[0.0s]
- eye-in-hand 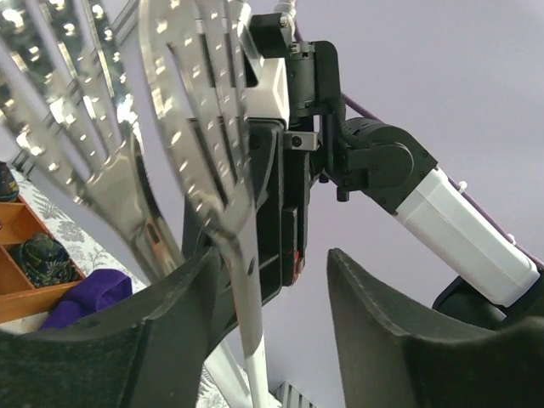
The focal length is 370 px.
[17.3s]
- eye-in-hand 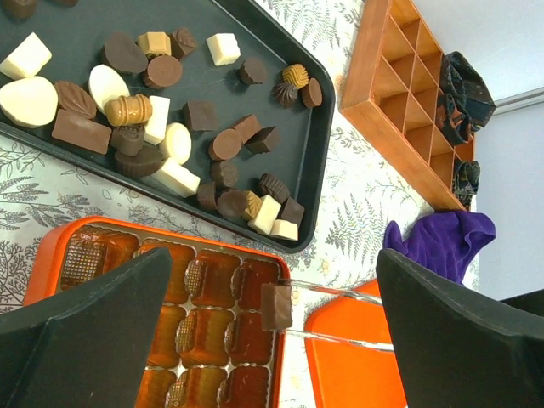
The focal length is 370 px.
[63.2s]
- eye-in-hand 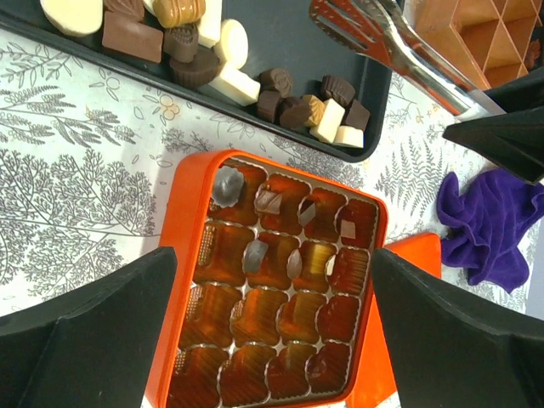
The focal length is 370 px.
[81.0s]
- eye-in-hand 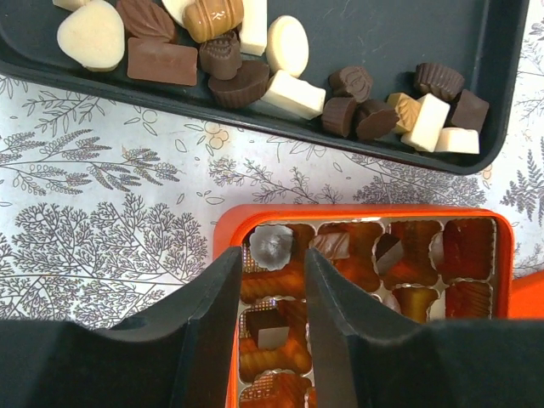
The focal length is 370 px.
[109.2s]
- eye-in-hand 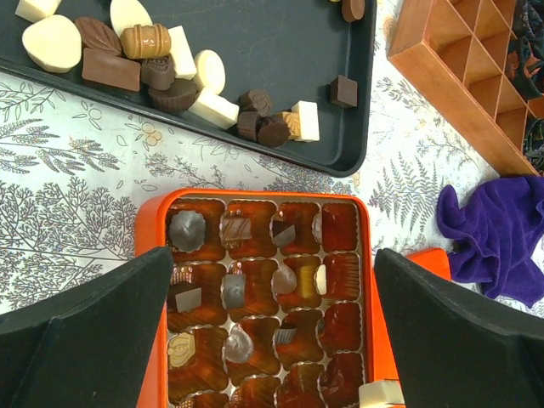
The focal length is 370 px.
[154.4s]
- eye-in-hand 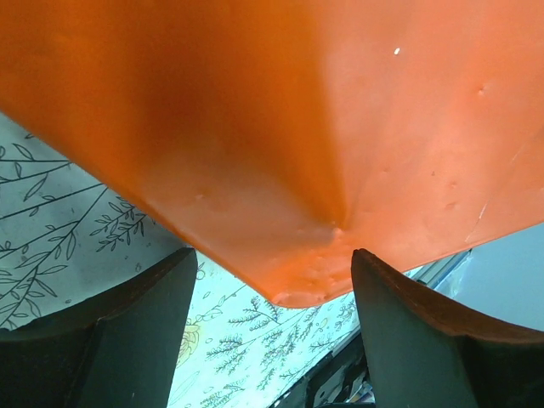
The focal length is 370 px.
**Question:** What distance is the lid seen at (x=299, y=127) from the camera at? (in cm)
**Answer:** 12.1

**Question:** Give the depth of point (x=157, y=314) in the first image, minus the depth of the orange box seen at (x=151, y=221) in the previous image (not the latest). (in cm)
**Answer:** -15.1

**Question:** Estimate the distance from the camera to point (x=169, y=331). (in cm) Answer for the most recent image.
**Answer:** 11.1

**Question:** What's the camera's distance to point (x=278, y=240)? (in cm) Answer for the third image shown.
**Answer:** 29.4

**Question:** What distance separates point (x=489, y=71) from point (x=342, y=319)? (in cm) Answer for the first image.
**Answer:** 75.0

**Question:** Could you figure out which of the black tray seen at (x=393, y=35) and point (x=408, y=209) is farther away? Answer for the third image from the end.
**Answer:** black tray seen at (x=393, y=35)

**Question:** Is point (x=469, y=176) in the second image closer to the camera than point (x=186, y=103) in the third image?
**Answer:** no

